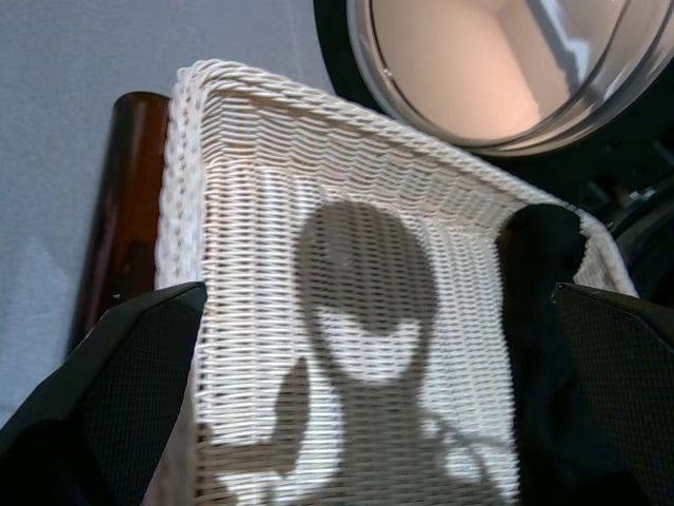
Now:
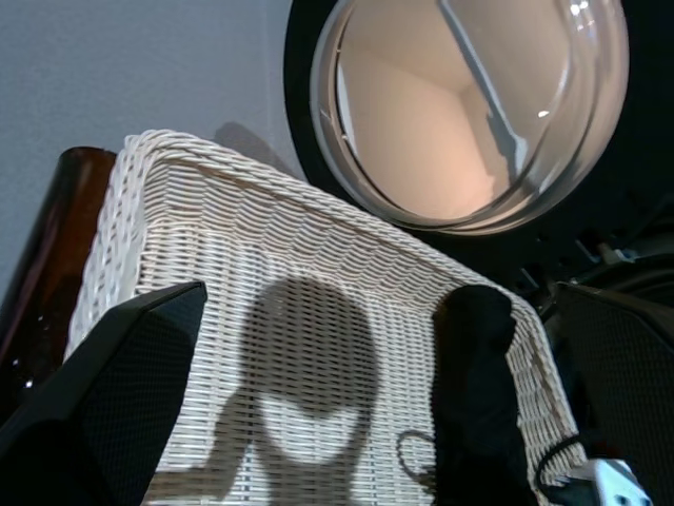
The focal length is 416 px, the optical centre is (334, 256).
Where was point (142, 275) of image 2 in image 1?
[209, 214]
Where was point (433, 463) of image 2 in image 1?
[509, 382]
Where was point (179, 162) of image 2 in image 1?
[231, 94]
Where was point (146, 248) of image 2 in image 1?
[209, 187]
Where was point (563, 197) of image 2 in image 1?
[638, 95]
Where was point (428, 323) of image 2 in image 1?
[491, 248]
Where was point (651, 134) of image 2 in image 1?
out of view
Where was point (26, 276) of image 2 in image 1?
[105, 220]
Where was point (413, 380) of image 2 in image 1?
[481, 304]
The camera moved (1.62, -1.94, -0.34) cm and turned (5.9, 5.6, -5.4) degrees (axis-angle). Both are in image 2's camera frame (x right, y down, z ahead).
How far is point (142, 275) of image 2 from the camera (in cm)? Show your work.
In image 1: (209, 214)
Lens distortion: small
With the camera's turn undone = (209, 214) rotated by (-5.9, -5.6, 5.4) degrees = (167, 242)
Parallax in y = 242 - 275 = -33 px
Pixels from centre = 242 - 256 = -14 px
Depth = (focal length * move down - pixels from centre * move ahead) / parallax = (416 * (-1.94) - (-14) * (-0.34)) / (-33) = (-807.04 - 4.76) / (-33) = -811.8 / (-33) = 24.6 cm
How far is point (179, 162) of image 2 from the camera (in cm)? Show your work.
In image 1: (231, 94)
Lens distortion: small
With the camera's turn undone = (231, 94) rotated by (-5.9, -5.6, 5.4) degrees = (205, 127)
Parallax in y = 127 - 162 = -35 px
Pixels from centre = 127 - 256 = -129 px
Depth = (focal length * move down - pixels from centre * move ahead) / parallax = (416 * (-1.94) - (-129) * (-0.34)) / (-35) = (-807.04 - 43.86) / (-35) = -850.9 / (-35) = 24.3 cm
